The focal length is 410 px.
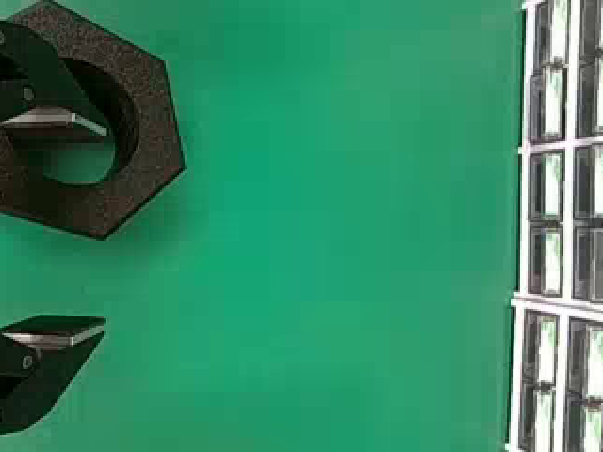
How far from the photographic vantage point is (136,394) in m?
0.268

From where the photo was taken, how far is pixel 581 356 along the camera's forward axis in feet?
1.319

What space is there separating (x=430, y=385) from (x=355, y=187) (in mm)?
206

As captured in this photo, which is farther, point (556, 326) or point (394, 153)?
point (556, 326)

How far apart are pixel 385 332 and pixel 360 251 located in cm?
7.8

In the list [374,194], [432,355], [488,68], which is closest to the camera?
[374,194]

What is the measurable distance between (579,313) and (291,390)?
295 mm

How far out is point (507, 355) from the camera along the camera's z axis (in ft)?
1.497

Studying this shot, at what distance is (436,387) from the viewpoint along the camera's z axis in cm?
39.7

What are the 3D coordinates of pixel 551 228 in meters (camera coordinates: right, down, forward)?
(0.259, 0.003, 0.434)

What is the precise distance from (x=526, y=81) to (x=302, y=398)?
0.405 meters

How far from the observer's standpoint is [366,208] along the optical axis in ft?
1.151

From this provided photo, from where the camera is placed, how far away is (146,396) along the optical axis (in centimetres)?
27.1

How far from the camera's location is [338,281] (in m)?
0.337

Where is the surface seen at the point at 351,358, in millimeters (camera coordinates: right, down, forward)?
(42, 112, 345)

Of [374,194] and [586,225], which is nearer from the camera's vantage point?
[374,194]

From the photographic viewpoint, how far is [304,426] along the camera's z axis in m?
0.323
